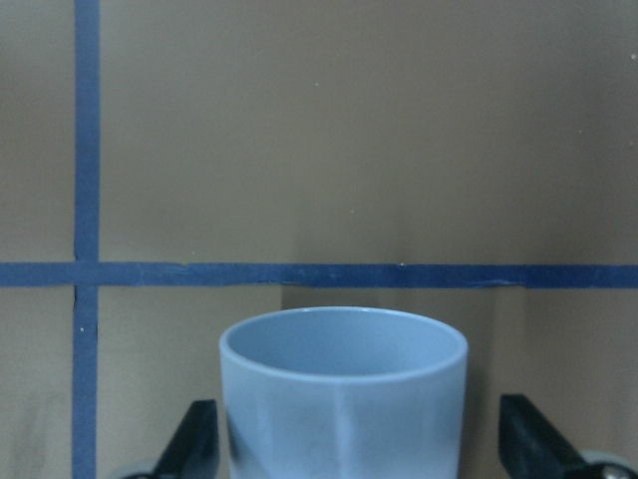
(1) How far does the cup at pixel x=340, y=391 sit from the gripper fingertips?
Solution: Distance is 4 centimeters.
